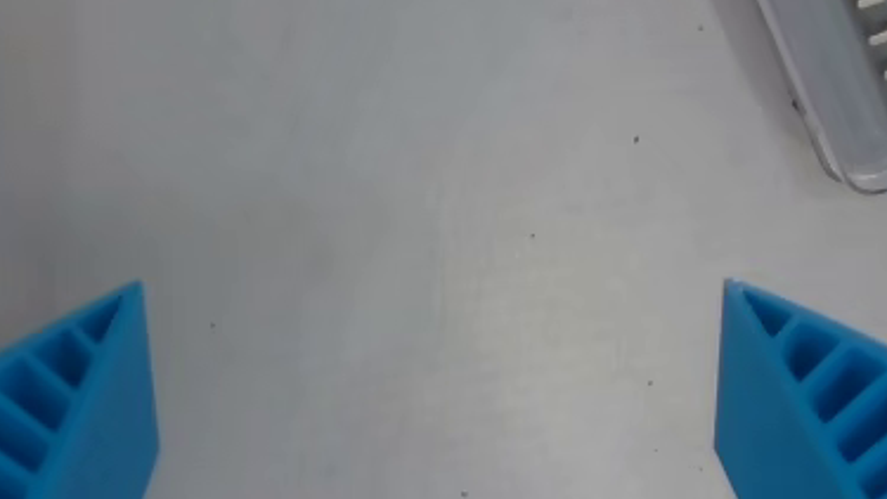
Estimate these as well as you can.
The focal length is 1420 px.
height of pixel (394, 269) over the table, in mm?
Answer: About 0 mm
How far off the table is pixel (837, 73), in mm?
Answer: About 15 mm
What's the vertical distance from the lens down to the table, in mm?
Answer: About 361 mm
